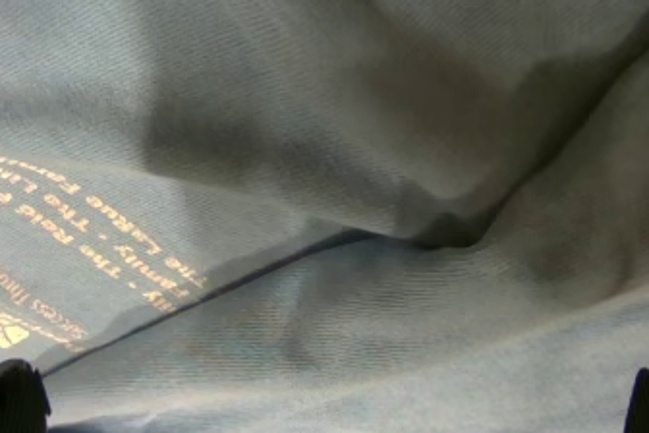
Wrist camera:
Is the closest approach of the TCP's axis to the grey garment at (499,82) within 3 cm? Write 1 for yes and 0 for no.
0
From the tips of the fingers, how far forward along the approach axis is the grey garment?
3.4 cm
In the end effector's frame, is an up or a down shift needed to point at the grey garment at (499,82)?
up
